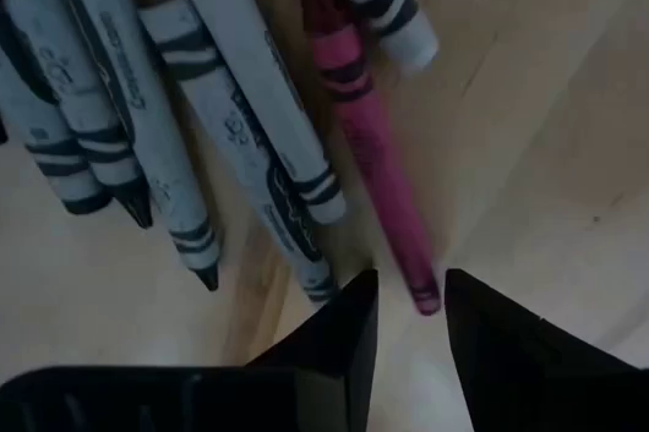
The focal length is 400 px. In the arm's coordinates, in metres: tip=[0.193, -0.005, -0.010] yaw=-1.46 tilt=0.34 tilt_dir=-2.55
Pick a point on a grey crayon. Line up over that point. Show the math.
Grey crayon: at (115, 15)
Spot straight below the gripper: (414, 281)
Error right in the image: about -0.050 m
Error up in the image: about 0.069 m
Image right, in the arm's axes = (cos(yaw), sin(yaw)) = (cos(-1.46), sin(-1.46)) = (0.111, -0.994)
Image up, in the arm's axes = (-sin(yaw), cos(yaw)) = (0.994, 0.111)
Move = error right * image right + error up * image up = -0.050 * (0.111, -0.994) + 0.069 * (0.994, 0.111) = (0.063, 0.057) m
New position = tip + move = (0.193, -0.005) + (0.063, 0.057) = (0.256, 0.052) m
Distance to move = sqrt(0.063^2 + 0.057^2) = 0.085 m
Lined up already (within 0.02 m)? 0.085 >= 0.02, so no
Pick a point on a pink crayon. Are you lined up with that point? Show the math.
Pink crayon: at (338, 53)
Spot straight below the gripper: (414, 281)
Error right in the image: about -0.018 m
Error up in the image: about 0.062 m
Image right, in the arm's axes = (cos(yaw), sin(yaw)) = (cos(-1.46), sin(-1.46)) = (0.111, -0.994)
Image up, in the arm's axes = (-sin(yaw), cos(yaw)) = (0.994, 0.111)
Move = error right * image right + error up * image up = -0.018 * (0.111, -0.994) + 0.062 * (0.994, 0.111) = (0.060, 0.025) m
New position = tip + move = (0.193, -0.005) + (0.060, 0.025) = (0.253, 0.020) m
Distance to move = sqrt(0.060^2 + 0.025^2) = 0.065 m
Lined up (within 0.02 m)? 0.065 >= 0.02, so no
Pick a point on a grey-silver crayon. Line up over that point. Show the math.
Grey-silver crayon: at (20, 89)
Spot straight below the gripper: (414, 281)
Error right in the image: about -0.067 m
Error up in the image: about 0.059 m
Image right, in the arm's axes = (cos(yaw), sin(yaw)) = (cos(-1.46), sin(-1.46)) = (0.111, -0.994)
Image up, in the arm's axes = (-sin(yaw), cos(yaw)) = (0.994, 0.111)
Move = error right * image right + error up * image up = -0.067 * (0.111, -0.994) + 0.059 * (0.994, 0.111) = (0.051, 0.073) m
New position = tip + move = (0.193, -0.005) + (0.051, 0.073) = (0.244, 0.068) m
Distance to move = sqrt(0.051^2 + 0.073^2) = 0.089 m
Lined up already (within 0.02 m)? 0.089 >= 0.02, so no
